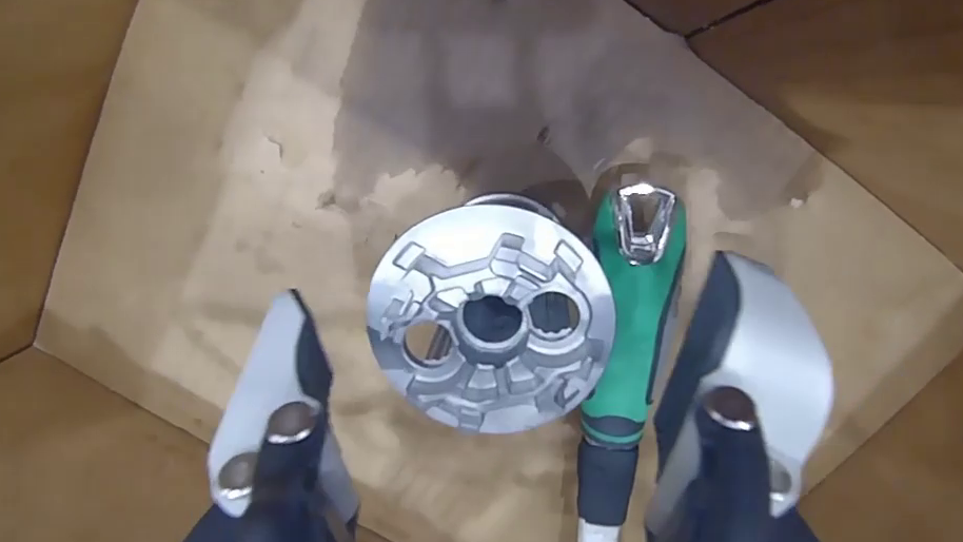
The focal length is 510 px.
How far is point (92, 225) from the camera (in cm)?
17.3
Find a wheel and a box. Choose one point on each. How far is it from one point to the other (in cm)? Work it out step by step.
Wheel: pixel (491, 333), depth ~ 11.6 cm
Box: pixel (178, 16), depth ~ 14.9 cm
Gap in the image plane ~ 13.2 cm
Depth gap = 14.9 - 11.6 = 3.3 cm
Distance = sqrt(gap in the image plane**2 + depth gap**2) = sqrt(13.2**2 + 3.3**2) = 13.6 cm
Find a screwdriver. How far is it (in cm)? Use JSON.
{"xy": [641, 344], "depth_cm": 15.3}
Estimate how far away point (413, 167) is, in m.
0.164
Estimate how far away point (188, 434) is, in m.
0.201
